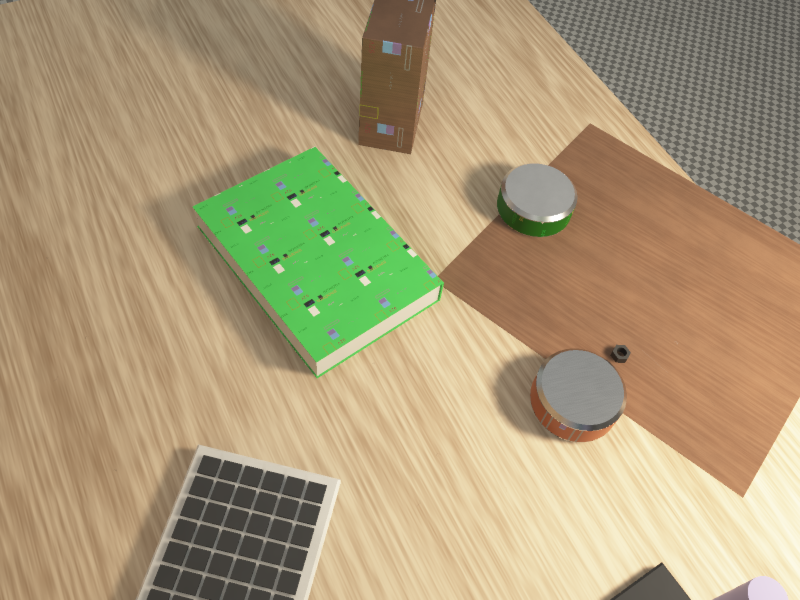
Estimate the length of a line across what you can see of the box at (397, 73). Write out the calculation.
Physical size ≈ 6.9 cm
Endpoints: (361, 69), (425, 77)
Apparent size = √((425 − 361)² + (77 − 69)²) = 64 px
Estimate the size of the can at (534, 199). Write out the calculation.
Physical size ≈ 8.1 cm
Endpoints: (501, 186), (571, 214)
Apparent size = √((571 − 501)² + (214 − 186)²) = 75 px
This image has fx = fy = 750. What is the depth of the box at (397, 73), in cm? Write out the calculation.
Depth = focal length × physical size / apparent size = 750 × 6.9 / 64 = 80.9 cm
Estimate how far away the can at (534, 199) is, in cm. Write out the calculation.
Depth = focal length × physical size / apparent size = 750 × 8.1 / 75 = 81.0 cm
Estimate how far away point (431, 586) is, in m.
0.623
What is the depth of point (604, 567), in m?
0.642
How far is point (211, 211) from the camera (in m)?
0.779
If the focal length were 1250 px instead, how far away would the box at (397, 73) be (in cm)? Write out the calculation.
Depth = focal length × physical size / apparent size = 1250 × 6.9 / 64 = 134.8 cm
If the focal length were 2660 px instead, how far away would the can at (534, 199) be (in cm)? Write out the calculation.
Depth = focal length × physical size / apparent size = 2660 × 8.1 / 75 = 287.3 cm
